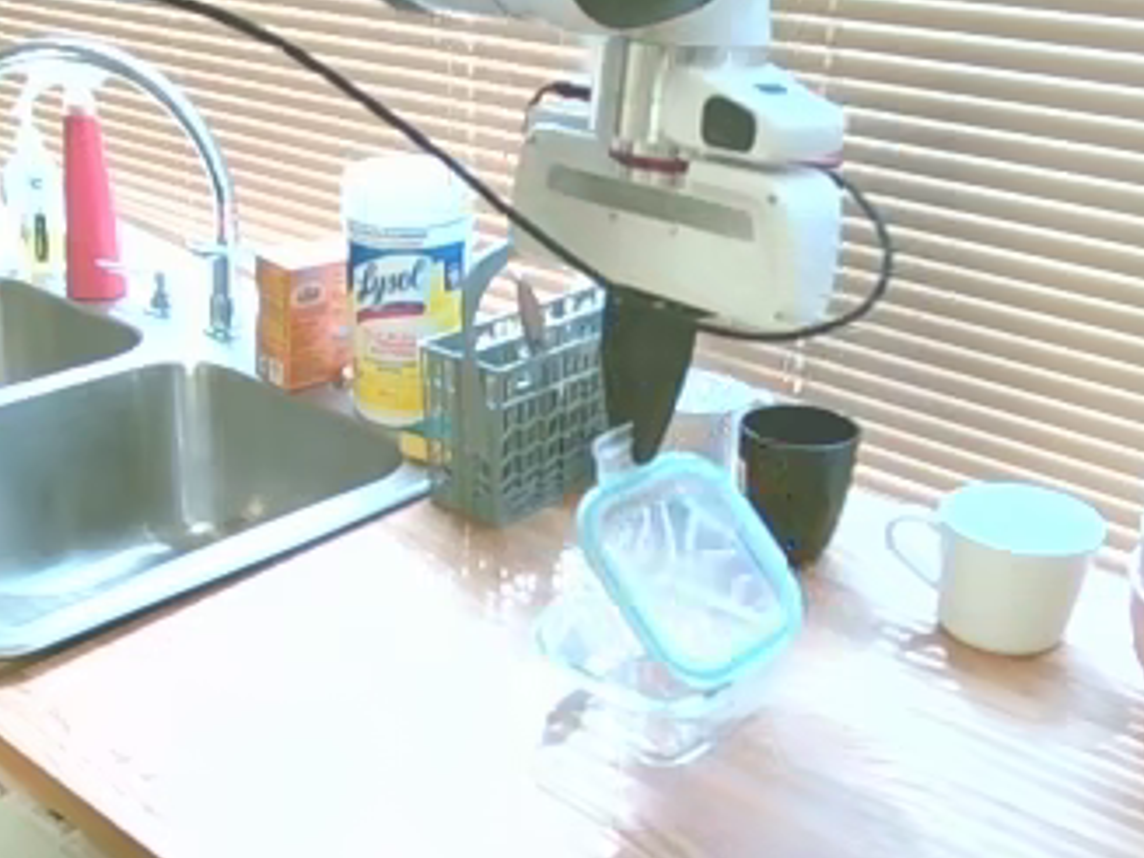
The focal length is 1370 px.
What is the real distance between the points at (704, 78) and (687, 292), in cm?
10.7
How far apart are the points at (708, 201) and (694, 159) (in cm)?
2.4
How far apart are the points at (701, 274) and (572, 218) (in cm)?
9.3
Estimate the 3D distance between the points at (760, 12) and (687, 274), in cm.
12.5
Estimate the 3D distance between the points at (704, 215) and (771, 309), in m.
0.061
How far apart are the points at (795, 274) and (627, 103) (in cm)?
11.7
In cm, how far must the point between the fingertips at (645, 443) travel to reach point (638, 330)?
6.7
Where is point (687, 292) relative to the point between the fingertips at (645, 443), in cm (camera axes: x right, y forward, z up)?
1.4, -7.2, 6.8
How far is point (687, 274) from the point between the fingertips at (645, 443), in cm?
11.0
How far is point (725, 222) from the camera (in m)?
0.669
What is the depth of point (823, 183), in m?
0.641
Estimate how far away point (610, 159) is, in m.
0.709
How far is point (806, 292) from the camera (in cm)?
65.0
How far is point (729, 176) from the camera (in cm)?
64.9
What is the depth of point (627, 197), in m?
0.711
